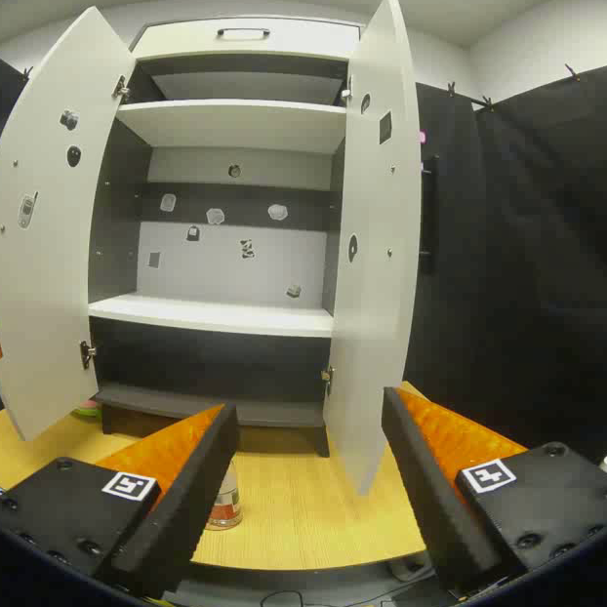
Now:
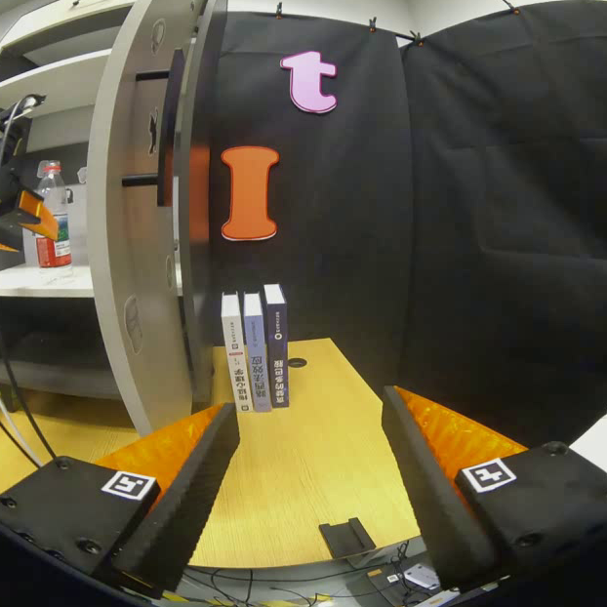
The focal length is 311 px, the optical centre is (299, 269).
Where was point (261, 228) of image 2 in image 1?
hidden
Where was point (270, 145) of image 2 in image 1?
hidden
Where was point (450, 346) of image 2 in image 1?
[510, 388]
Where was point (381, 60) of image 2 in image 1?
[461, 129]
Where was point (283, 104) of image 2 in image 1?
hidden
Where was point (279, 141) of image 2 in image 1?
hidden
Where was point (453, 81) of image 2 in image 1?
[522, 153]
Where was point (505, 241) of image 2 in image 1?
[561, 297]
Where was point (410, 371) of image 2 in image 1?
[471, 411]
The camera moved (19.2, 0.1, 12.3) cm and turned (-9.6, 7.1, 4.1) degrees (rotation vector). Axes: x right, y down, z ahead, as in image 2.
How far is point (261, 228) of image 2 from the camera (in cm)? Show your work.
In image 1: hidden, so can't triangulate
Estimated depth ~ 88.7 cm
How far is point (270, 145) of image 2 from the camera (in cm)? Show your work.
In image 1: hidden, so can't triangulate
Estimated depth ~ 85.5 cm
